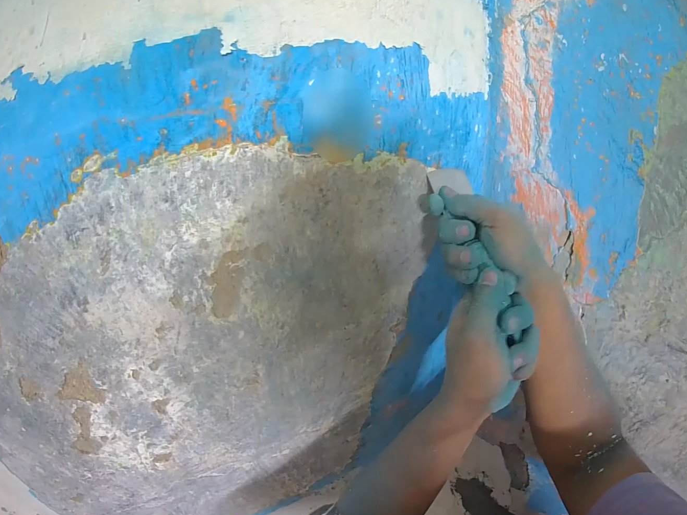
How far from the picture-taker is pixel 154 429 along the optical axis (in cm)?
20.3

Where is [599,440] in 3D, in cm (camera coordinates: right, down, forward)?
(24.5, 17.2, 19.7)

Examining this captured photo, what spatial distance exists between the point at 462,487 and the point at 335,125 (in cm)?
77.1

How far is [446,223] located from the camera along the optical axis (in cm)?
25.0

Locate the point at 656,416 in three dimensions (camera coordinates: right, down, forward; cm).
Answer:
(33.7, 16.4, 18.6)

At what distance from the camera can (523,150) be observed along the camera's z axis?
275 millimetres

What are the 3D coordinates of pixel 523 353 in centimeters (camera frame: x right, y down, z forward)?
(13.4, 7.0, 20.5)

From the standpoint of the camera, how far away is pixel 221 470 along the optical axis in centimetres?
26.3

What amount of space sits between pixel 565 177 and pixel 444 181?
0.120m

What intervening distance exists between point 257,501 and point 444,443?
0.275m

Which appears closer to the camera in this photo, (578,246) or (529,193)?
(578,246)

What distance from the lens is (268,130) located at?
18.5 cm

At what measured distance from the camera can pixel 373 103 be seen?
219 mm

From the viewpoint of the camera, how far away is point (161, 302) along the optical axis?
0.183m

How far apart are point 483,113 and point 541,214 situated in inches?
4.77

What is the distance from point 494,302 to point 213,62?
242 mm

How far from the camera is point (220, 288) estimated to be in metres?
0.207

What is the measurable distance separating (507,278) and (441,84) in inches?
6.99

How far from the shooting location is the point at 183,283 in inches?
7.41

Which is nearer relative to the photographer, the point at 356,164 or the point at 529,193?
the point at 356,164

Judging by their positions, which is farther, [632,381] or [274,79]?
[632,381]
